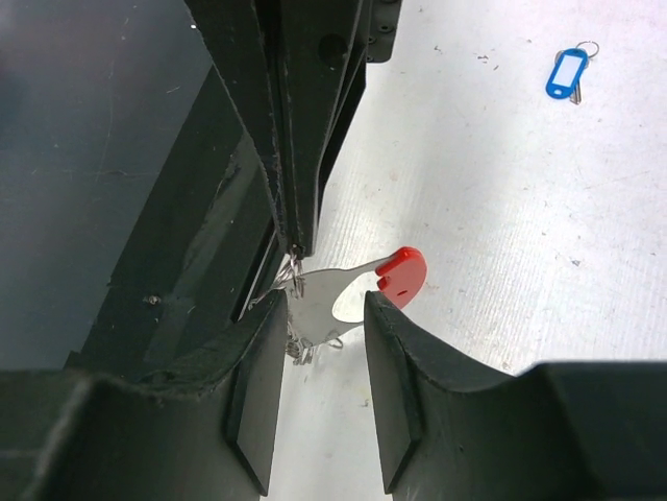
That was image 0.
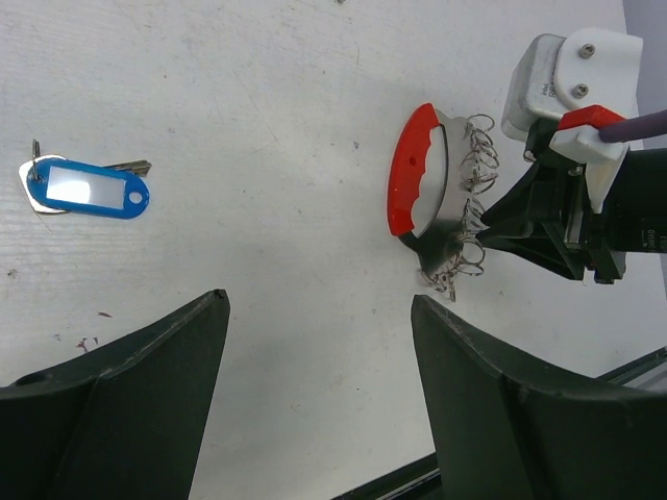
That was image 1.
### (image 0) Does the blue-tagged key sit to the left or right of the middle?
right

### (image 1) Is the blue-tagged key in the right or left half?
left

